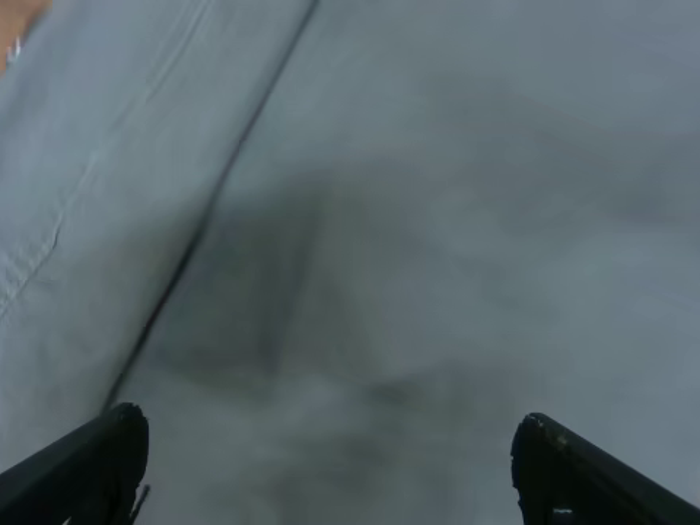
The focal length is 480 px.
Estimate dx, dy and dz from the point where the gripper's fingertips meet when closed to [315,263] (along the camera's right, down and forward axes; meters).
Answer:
(-0.007, -0.034, 0.054)

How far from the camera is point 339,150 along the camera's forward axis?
15.1 centimetres

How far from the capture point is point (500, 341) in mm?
145

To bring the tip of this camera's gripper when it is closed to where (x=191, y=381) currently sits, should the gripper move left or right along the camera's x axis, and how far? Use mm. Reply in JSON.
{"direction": "left", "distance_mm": 46}

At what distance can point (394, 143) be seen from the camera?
151 mm

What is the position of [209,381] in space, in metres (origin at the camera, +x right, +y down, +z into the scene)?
(-0.045, 0.038, 0.149)

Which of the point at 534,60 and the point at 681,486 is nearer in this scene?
the point at 681,486

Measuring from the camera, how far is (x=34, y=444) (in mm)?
143

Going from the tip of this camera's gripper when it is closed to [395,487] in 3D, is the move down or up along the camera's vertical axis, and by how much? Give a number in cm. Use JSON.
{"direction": "down", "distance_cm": 3.6}

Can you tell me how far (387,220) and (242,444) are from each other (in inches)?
3.28

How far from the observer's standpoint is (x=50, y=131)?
159 mm

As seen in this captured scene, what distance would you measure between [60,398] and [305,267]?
0.087 metres

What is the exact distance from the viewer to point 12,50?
8.45 inches

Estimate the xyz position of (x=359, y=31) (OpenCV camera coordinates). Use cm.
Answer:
(0.3, -7.6, 15.6)

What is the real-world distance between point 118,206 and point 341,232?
0.239 ft

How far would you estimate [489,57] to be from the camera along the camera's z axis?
6.22 inches

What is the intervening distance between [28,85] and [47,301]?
8.1cm

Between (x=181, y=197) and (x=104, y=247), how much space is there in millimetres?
29

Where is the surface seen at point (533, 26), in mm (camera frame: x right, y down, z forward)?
(62, -80, 162)

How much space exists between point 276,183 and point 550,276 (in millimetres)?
90

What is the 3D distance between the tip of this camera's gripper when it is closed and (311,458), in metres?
0.059

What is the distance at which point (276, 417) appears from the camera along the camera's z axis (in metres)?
0.148

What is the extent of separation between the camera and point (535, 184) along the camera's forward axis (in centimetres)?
15.2
